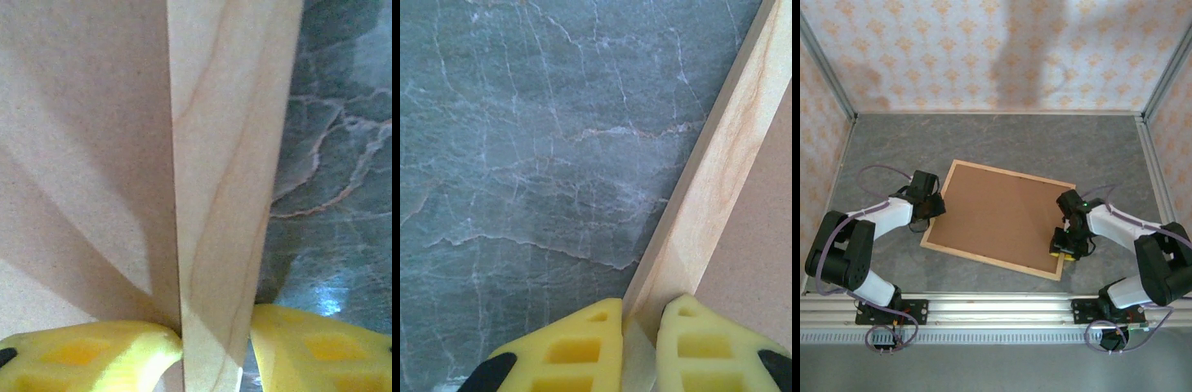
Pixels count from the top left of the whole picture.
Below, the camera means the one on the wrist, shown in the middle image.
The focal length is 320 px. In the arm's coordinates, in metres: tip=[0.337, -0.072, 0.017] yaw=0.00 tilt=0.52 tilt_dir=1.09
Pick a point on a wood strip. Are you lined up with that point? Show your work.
Wood strip: pixel (735, 156)
Spot straight below the gripper: (645, 315)
Offset right in the image ≈ 0.027 m
Offset up in the image ≈ 0.046 m
Image right, in the arm's axes = (cos(yaw), sin(yaw)) = (cos(0.00), sin(0.00)) = (1.000, 0.000)
Image up, in the arm's axes = (-sin(yaw), cos(yaw)) = (0.000, 1.000)
Move = offset right × image right + offset up × image up = 0.027 × (1.000, 0.000) + 0.046 × (0.000, 1.000) = (0.027, 0.046) m
New position = tip + move = (0.337, -0.072) + (0.027, 0.046) = (0.364, -0.026) m
Length of the move = √(0.027² + 0.046²) = 0.053 m
Lined up (within 0.02 m)? 0.053 ≥ 0.02, so no
